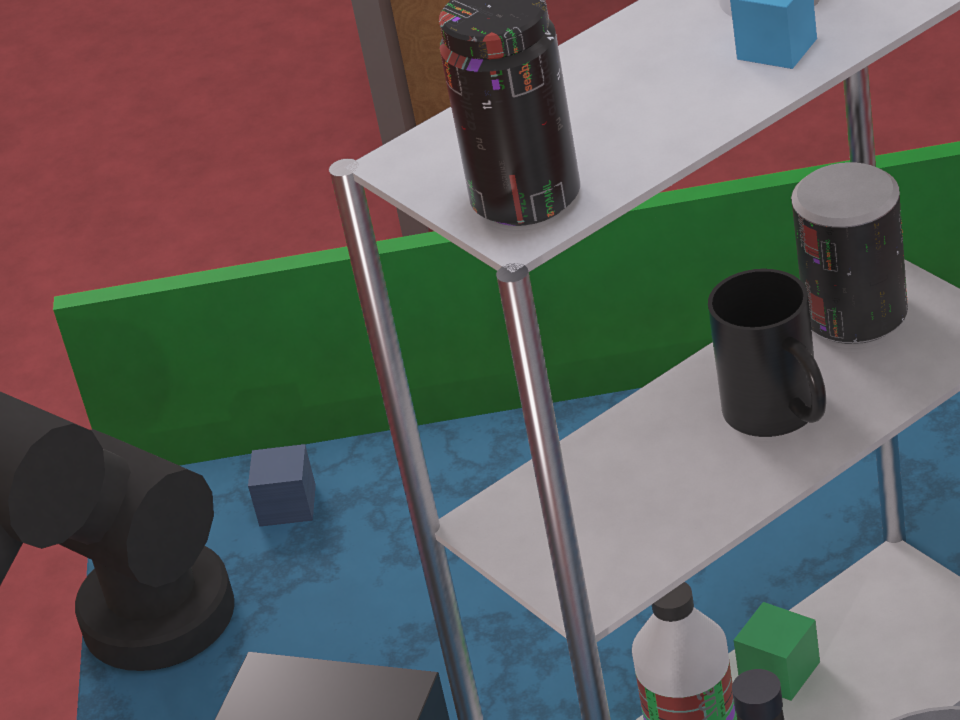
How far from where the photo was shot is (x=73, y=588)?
364.0cm

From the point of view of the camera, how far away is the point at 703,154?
1567 millimetres

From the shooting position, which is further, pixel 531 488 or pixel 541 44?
pixel 531 488

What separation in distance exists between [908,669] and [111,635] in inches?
25.20

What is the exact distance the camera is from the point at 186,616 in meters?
2.167

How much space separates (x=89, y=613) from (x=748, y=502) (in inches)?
26.10

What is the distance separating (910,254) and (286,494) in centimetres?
61.1

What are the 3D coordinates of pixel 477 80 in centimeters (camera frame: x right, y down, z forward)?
(-0.1, -15.5, 147.4)

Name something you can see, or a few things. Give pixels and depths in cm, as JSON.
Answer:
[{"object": "block", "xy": [282, 485], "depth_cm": 226.4}, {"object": "bottle", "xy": [682, 663], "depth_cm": 189.4}]

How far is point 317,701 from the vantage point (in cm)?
198.6

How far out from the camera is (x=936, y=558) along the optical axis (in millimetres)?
2132

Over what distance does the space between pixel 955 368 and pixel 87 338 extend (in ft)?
2.912

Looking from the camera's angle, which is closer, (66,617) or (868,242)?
(868,242)

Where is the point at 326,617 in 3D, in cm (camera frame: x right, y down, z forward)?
(-12.6, 21.2, 219.1)

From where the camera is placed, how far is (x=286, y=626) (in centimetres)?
219.0

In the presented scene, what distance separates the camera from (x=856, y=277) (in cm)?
183.7

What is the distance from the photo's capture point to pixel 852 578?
2121mm

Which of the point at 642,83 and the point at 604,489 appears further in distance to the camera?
the point at 604,489
